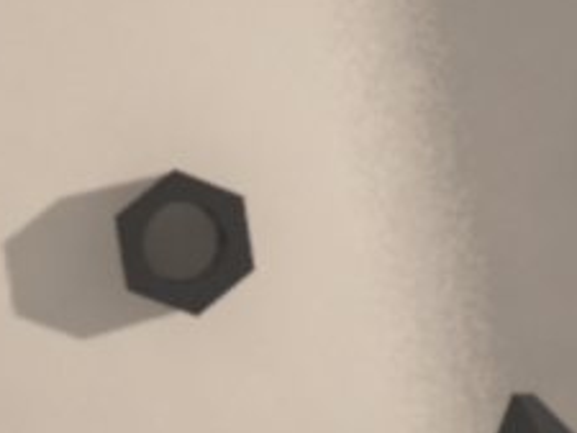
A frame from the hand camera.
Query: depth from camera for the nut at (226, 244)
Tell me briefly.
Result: 9.0 inches, roughly.
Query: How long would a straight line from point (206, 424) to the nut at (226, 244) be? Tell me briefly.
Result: Close to 2.4 inches.
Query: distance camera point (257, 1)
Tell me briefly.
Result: It's 9.8 inches away.
